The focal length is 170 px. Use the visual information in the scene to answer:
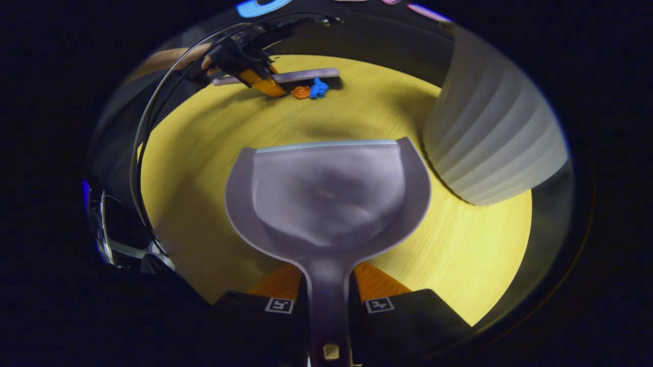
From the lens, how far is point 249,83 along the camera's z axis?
20.0 cm

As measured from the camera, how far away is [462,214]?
162 mm

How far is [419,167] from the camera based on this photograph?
0.436ft

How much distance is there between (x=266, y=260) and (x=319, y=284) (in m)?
0.10

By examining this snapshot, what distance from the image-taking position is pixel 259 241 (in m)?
0.12

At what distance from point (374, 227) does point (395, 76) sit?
420mm

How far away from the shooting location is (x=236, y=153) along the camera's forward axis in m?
0.22

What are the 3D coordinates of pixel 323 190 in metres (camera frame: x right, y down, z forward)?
(-0.004, 0.003, 0.155)

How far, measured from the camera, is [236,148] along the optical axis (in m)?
0.23

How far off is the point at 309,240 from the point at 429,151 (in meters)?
0.20

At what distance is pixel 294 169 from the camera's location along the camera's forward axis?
0.16 m

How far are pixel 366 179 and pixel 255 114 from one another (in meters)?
0.24

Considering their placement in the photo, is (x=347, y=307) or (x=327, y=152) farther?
(x=327, y=152)

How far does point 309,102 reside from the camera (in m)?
0.26

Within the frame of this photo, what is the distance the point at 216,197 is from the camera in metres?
0.20

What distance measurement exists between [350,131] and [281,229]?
0.17 meters

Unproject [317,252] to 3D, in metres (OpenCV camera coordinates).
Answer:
(-0.009, 0.063, 0.130)

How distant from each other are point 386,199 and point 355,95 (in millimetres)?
238

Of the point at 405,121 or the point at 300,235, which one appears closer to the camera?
the point at 300,235

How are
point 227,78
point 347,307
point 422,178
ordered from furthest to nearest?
point 227,78 → point 422,178 → point 347,307

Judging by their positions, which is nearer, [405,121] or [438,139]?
[438,139]

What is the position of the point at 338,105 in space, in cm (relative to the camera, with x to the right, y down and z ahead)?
(1.9, -16.1, 24.9)

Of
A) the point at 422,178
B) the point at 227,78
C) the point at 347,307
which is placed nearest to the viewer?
the point at 347,307
